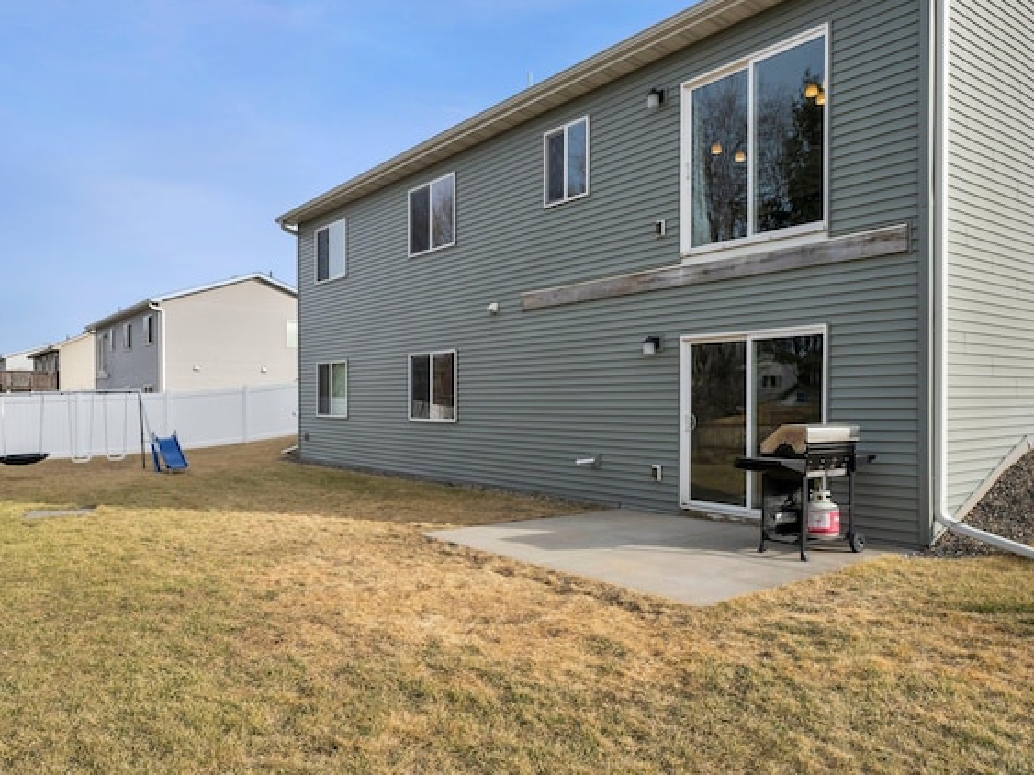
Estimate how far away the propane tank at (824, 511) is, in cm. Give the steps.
Edge pixels: (824, 489), (824, 539)
Real size ≈ 40.4 cm
Size in the image = 539 − 489 = 50 px
Focal length ≈ 720 px
Depth = focal length × real size ÷ size in the image = 720 × 40.4 ÷ 50 = 581.8 cm
